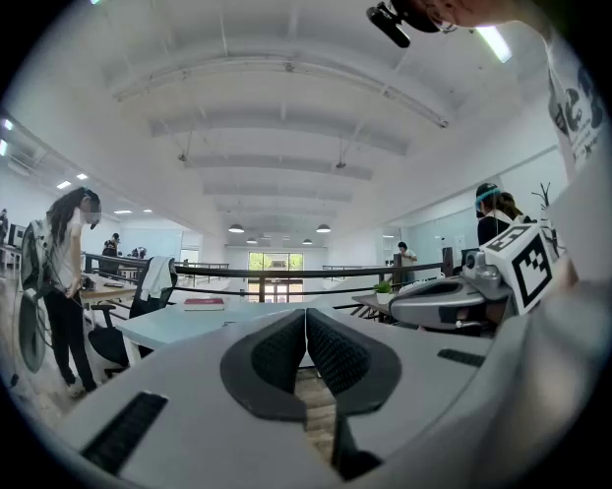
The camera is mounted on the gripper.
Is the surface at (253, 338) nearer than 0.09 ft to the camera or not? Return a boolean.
False
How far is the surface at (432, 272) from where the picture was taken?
Approx. 11.4 ft.
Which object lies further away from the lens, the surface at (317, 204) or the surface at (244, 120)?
The surface at (317, 204).
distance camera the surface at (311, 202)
Approx. 20.1 ft.
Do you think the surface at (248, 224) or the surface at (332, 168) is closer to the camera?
The surface at (332, 168).
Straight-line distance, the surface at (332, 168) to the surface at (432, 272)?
Approx. 14.3 ft.
